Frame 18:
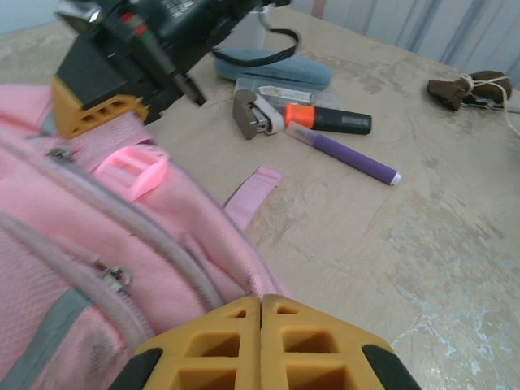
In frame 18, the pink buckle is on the left.
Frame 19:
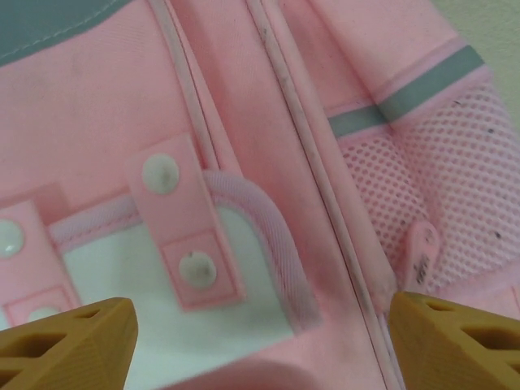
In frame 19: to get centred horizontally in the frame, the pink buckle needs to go right.
